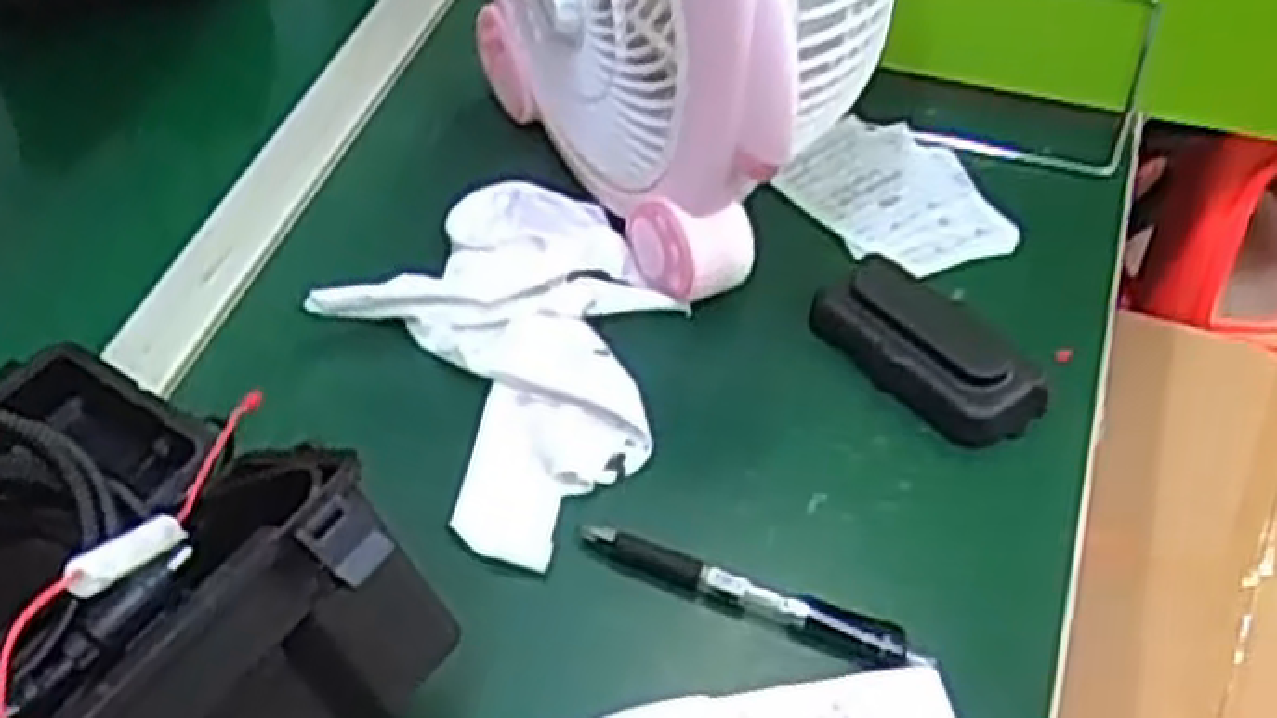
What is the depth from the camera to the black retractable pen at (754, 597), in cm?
56.6
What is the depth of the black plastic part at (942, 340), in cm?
63.4
